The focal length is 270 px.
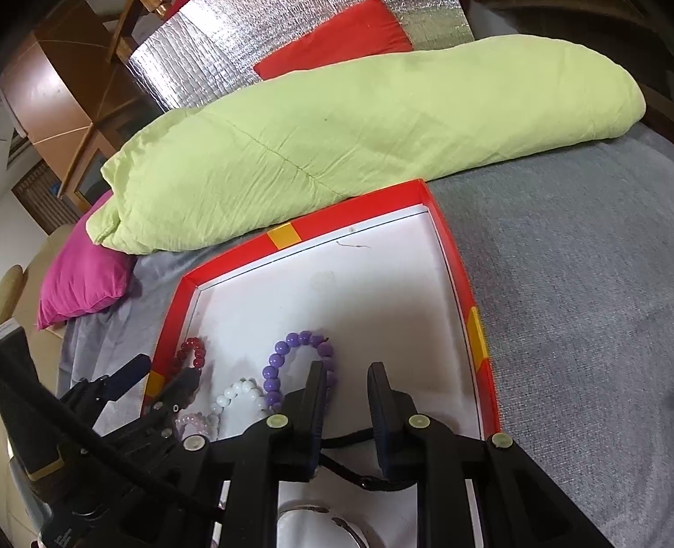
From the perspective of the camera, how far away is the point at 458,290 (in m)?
0.134

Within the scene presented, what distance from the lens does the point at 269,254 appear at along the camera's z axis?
0.811 feet

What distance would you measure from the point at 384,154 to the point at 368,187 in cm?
3.6

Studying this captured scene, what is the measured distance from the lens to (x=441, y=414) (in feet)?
0.365

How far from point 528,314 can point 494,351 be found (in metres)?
0.030

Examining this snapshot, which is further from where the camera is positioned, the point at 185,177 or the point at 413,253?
the point at 185,177

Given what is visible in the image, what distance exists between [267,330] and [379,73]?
0.821 ft

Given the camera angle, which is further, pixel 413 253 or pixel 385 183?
pixel 385 183

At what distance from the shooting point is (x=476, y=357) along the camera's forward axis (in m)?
0.107

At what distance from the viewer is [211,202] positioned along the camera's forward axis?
0.286m

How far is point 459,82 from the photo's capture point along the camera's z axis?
0.177m

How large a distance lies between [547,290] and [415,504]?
0.136m

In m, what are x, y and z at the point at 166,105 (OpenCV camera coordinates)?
(-0.591, -0.603, 0.684)

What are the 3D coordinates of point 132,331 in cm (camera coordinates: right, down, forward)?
(-36.3, 9.2, 37.6)

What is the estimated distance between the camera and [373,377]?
10.5 cm

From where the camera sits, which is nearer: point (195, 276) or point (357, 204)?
point (357, 204)

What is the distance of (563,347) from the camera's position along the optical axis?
10.3cm

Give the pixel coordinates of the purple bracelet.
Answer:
(294,362)
